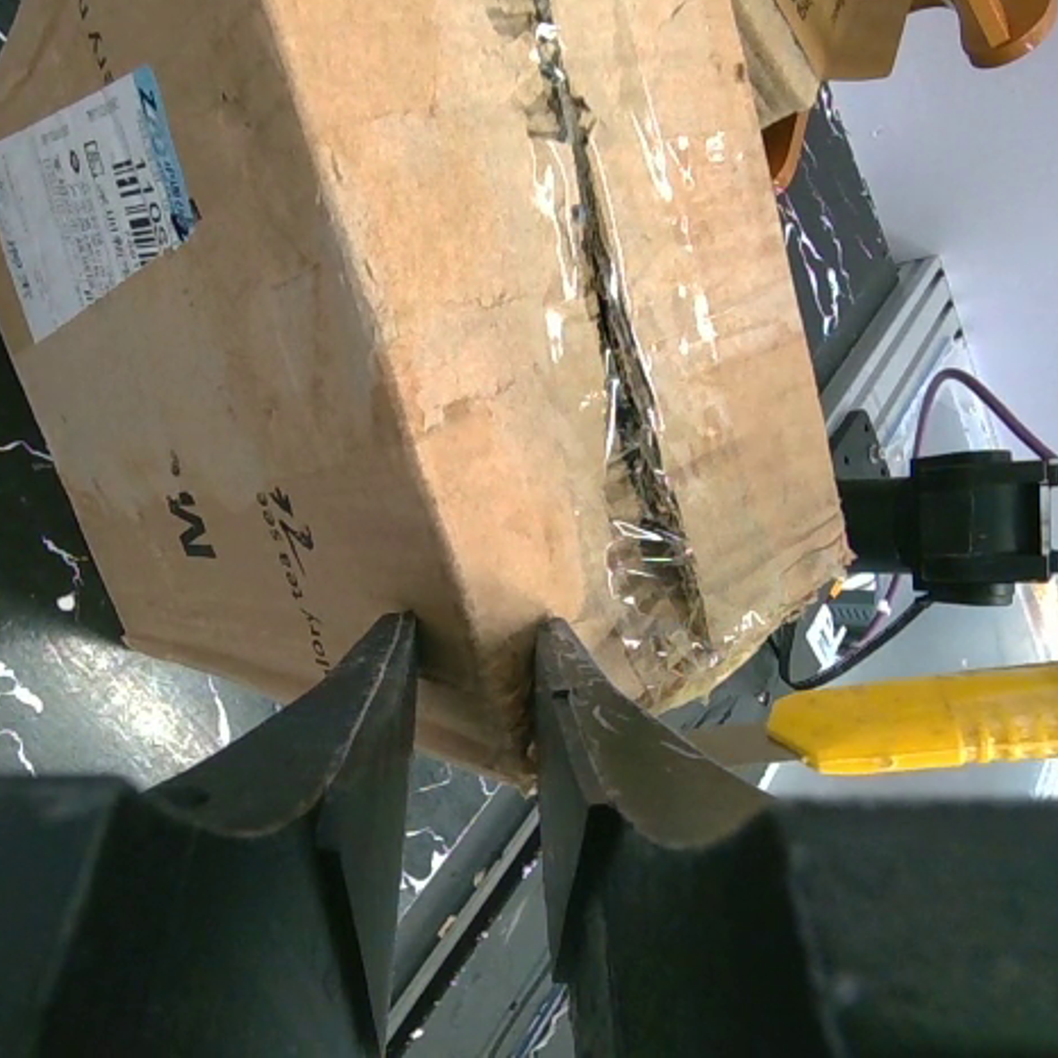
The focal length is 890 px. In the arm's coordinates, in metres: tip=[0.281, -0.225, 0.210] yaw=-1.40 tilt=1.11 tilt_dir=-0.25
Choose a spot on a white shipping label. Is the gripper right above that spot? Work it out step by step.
White shipping label: pixel (87, 185)
Where the gripper would land: (207, 620)
Offset right in the image ≈ -0.049 m
Offset up in the image ≈ 0.087 m
Image right, in the arm's axes = (cos(yaw), sin(yaw)) = (cos(-1.40), sin(-1.40)) = (0.170, -0.985)
Image up, in the arm's axes = (-sin(yaw), cos(yaw)) = (0.985, 0.170)
Move = offset right · image right + offset up · image up = -0.049 · (0.170, -0.985) + 0.087 · (0.985, 0.170) = (0.077, 0.063) m
Target = tip + move = (0.281, -0.225) + (0.077, 0.063) = (0.358, -0.162) m
Distance to move = √(0.077² + 0.063²) = 0.099 m
Lined up (within 0.02 m)? 0.099 ≥ 0.02, so no
